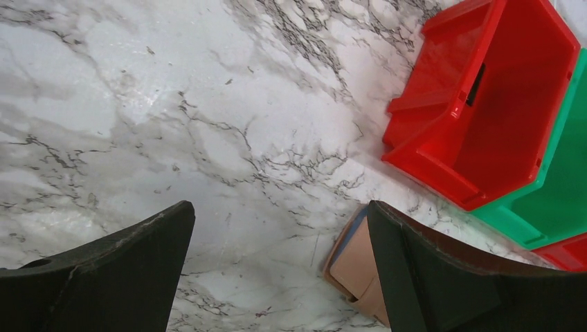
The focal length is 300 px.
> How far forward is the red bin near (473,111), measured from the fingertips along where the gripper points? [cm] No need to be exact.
~18 cm
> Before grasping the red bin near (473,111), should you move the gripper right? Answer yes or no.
yes
